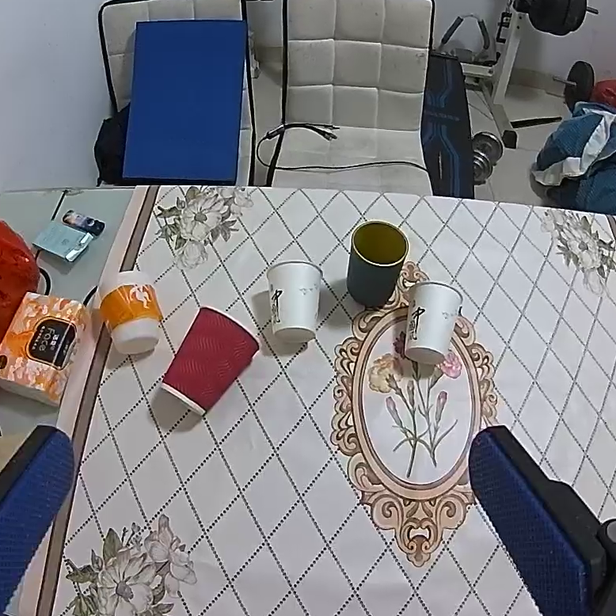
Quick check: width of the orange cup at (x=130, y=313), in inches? 2.8 inches
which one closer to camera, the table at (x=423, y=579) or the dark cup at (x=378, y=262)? the table
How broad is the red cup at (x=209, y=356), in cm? 7.4 centimeters
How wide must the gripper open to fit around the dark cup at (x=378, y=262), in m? 0.063 meters
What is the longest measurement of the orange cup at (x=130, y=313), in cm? 10.0 centimeters
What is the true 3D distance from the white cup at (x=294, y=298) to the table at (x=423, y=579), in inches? 14.0 inches
